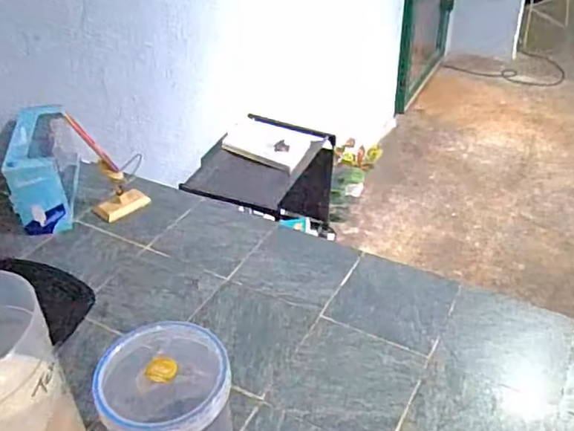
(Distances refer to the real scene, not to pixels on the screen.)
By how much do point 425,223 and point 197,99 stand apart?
1.447 m

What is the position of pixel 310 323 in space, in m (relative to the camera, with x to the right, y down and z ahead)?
(0.030, 0.143, 0.773)

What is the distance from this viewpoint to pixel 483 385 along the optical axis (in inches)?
26.99

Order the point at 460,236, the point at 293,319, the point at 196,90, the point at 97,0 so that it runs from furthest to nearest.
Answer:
the point at 460,236, the point at 196,90, the point at 97,0, the point at 293,319

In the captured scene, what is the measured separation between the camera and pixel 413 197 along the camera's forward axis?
9.278 ft

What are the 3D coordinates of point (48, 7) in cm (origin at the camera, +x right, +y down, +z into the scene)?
(-45.6, -39.7, 111.7)

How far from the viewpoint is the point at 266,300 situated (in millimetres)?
808

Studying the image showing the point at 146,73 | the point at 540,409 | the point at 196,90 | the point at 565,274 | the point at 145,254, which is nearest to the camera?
the point at 540,409

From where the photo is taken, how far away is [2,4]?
40.70 inches

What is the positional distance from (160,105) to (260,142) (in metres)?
0.338

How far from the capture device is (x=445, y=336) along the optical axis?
750 millimetres

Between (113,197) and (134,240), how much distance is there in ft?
0.411

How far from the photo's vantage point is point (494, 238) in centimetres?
252.5

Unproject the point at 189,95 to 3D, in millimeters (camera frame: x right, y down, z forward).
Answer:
(-255, -314, 1532)

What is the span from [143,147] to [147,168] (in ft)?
0.179

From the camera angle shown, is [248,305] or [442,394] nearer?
[442,394]

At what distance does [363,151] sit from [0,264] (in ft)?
6.865

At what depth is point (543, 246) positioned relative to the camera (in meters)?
2.445

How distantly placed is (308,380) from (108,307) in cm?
30.5

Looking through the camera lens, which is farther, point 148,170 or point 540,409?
point 148,170

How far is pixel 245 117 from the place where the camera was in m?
1.773

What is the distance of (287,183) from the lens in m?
1.542

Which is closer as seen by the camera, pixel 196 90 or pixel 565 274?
pixel 196 90
